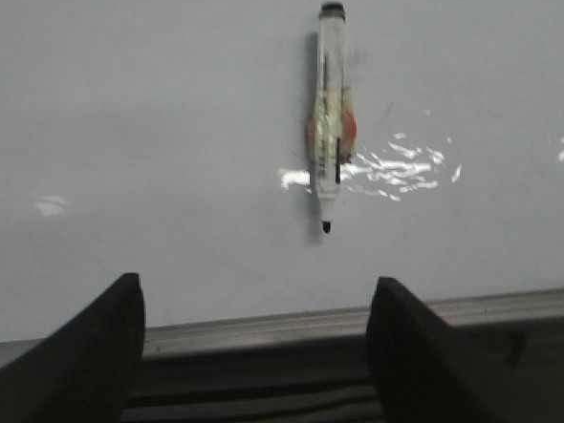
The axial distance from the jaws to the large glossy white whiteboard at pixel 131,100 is 0.197 m.
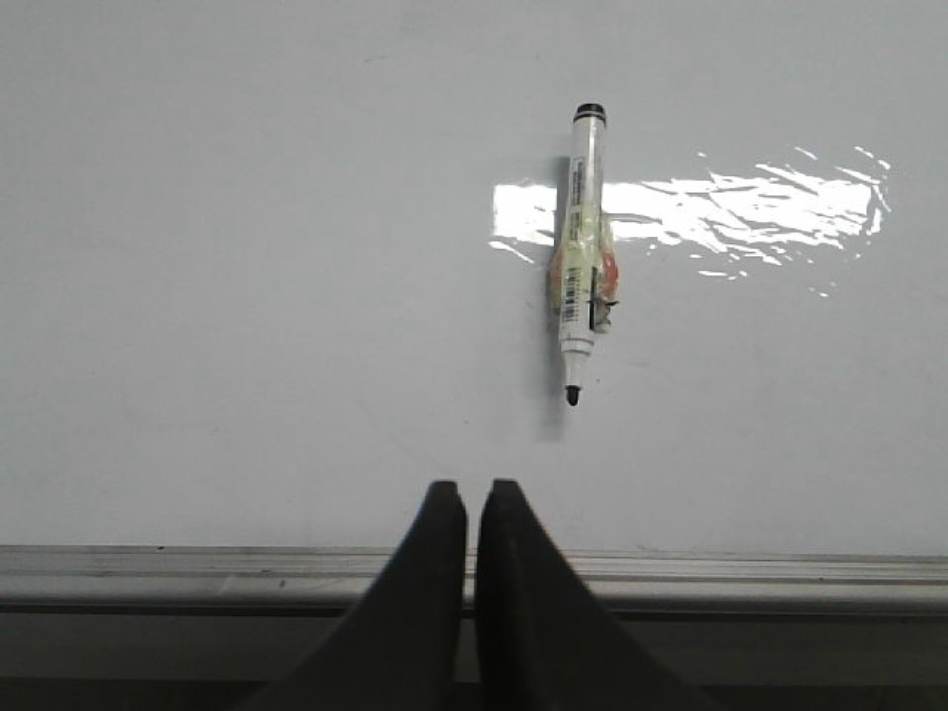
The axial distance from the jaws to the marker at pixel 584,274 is 0.191 m.
